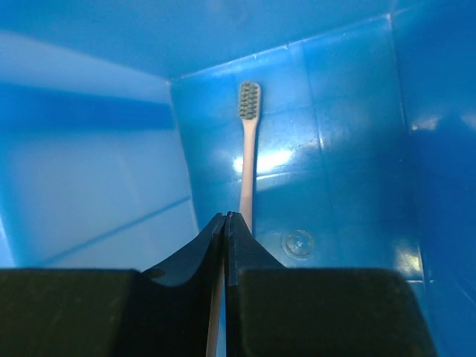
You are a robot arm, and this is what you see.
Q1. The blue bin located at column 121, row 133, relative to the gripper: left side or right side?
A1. left

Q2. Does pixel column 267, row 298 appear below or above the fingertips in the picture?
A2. below

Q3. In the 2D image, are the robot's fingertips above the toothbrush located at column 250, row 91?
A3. no

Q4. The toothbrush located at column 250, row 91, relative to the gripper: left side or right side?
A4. right

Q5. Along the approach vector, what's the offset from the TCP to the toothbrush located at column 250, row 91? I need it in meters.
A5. 0.059 m

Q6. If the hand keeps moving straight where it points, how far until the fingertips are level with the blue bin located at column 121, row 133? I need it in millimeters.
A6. 24 mm

